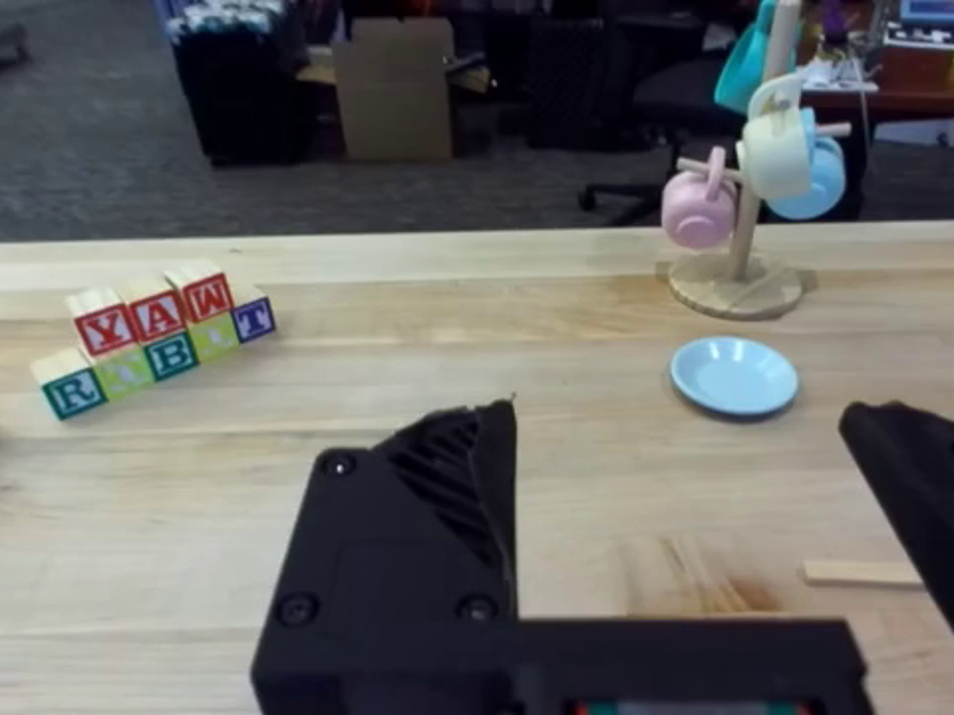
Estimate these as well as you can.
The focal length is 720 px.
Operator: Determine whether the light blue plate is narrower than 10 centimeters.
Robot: Yes
